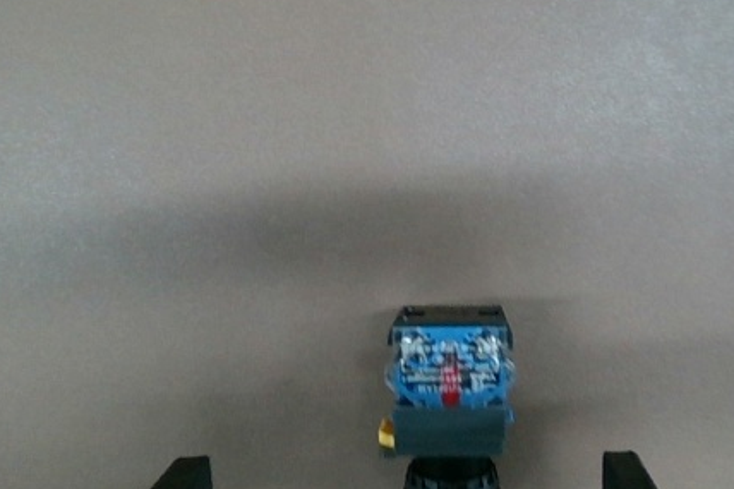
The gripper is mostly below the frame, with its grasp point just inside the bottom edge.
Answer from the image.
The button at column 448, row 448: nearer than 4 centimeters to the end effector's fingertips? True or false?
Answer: true
